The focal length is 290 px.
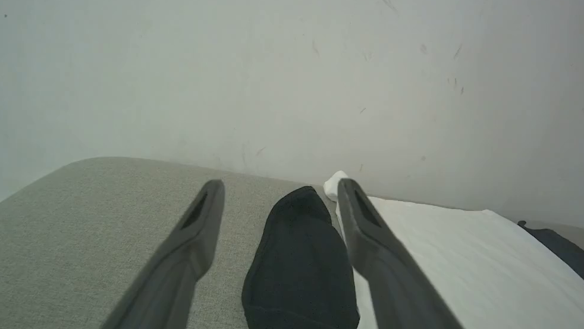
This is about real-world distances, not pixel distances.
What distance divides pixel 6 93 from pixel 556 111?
3.814 ft

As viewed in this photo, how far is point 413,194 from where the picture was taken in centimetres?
66.4

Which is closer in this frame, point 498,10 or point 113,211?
point 113,211

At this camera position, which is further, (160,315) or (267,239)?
(267,239)

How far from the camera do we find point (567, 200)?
0.656 meters

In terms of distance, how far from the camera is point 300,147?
0.629 metres

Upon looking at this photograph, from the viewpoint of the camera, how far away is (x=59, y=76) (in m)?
0.589

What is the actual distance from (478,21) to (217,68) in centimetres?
48.6

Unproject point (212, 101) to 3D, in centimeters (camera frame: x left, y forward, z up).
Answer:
(16.3, 59.4, 12.9)

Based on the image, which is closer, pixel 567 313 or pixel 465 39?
pixel 567 313

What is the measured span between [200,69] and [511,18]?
0.580 metres

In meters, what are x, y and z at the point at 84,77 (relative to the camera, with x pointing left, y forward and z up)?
(0.431, 0.587, 0.180)

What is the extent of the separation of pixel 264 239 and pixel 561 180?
0.695m

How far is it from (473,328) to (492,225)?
232mm

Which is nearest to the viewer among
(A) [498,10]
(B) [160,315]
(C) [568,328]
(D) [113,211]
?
(B) [160,315]

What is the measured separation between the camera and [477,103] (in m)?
0.566

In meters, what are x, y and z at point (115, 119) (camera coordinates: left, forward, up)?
(0.383, 0.626, 0.098)

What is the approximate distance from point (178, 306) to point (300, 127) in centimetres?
55.5

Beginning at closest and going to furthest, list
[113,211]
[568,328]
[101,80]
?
[568,328]
[113,211]
[101,80]

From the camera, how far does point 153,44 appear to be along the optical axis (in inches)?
21.60

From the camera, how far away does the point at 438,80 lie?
55.0 centimetres

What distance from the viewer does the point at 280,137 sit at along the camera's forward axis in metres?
0.621

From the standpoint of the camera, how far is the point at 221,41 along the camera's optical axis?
54.0cm
